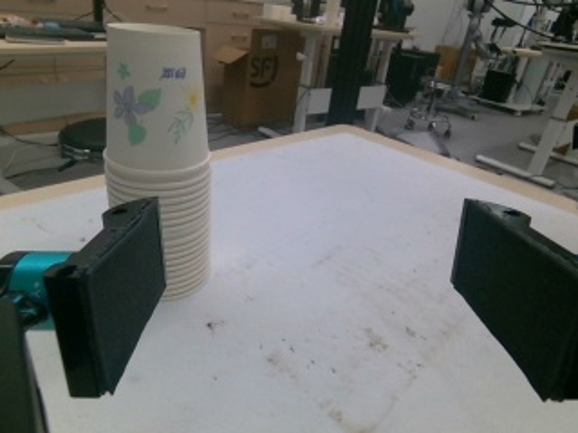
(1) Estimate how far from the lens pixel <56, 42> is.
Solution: 1.21 meters
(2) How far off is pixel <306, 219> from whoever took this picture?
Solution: 0.42 meters
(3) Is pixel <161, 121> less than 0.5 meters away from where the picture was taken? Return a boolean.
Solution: true
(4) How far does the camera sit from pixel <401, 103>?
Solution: 4.15 meters
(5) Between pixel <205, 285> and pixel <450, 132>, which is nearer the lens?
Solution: pixel <205, 285>
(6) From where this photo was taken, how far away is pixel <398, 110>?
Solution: 3.85 meters
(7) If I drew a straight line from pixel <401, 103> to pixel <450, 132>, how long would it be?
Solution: 0.94 meters
